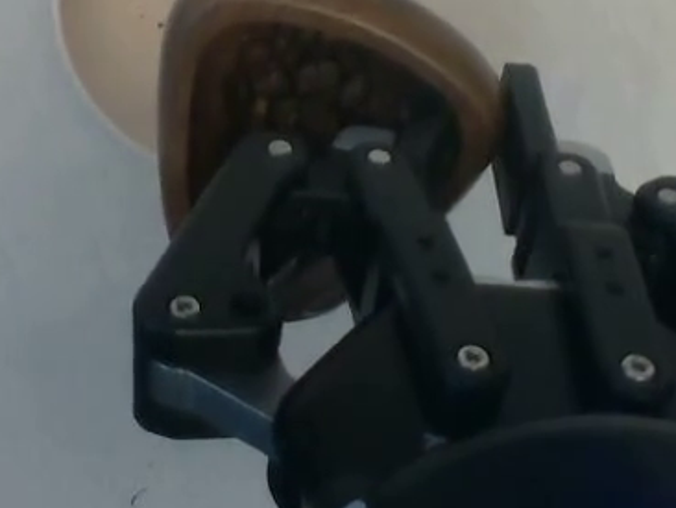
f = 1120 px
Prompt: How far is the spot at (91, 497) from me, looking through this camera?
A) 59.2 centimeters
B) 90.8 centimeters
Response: A

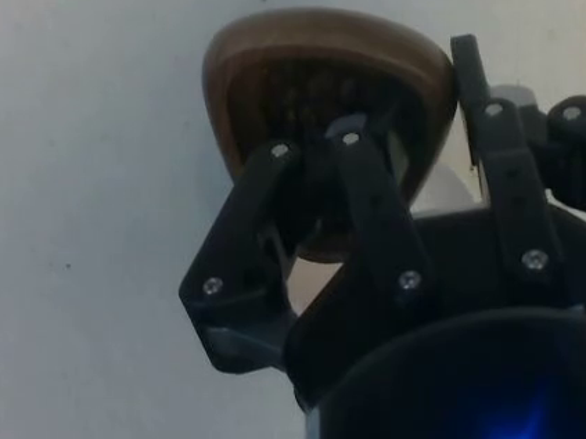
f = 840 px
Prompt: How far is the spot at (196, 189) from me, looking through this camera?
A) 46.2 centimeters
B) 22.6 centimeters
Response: A

